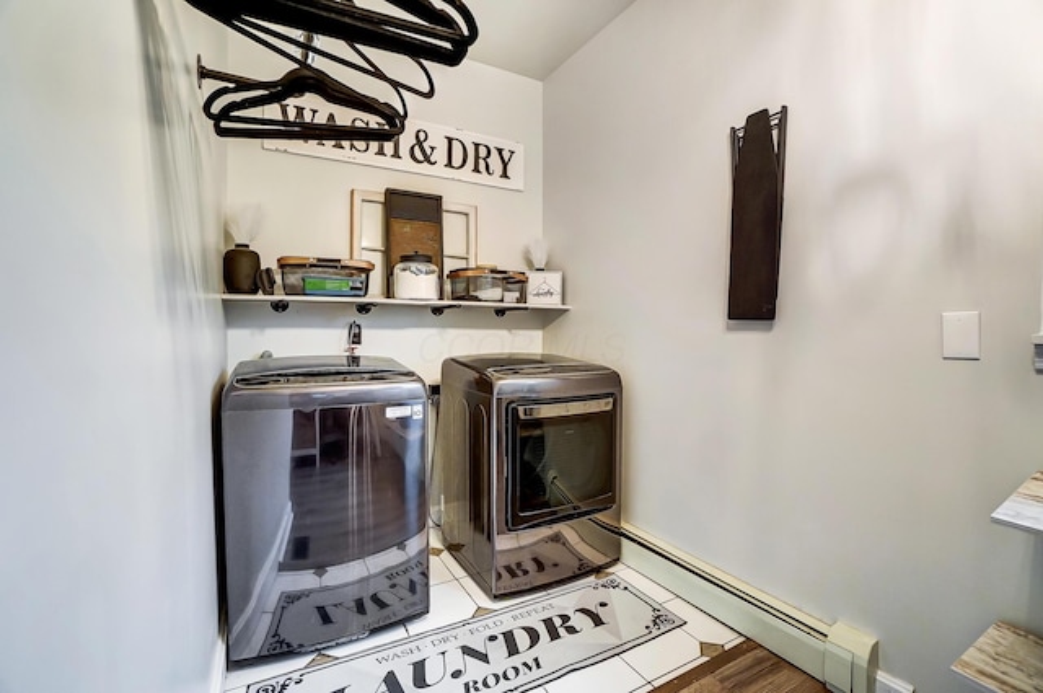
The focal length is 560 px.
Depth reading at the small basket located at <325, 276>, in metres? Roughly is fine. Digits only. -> 2.1
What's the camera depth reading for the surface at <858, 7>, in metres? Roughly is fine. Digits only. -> 1.6
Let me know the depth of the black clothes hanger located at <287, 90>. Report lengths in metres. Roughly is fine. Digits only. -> 1.2
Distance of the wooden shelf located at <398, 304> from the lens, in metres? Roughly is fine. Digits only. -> 2.4
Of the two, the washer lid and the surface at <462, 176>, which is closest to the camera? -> washer lid
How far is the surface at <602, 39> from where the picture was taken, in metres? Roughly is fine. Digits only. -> 2.4
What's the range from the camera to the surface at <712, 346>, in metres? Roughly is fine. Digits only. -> 2.0
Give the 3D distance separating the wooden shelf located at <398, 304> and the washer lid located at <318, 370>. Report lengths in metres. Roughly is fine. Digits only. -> 0.6
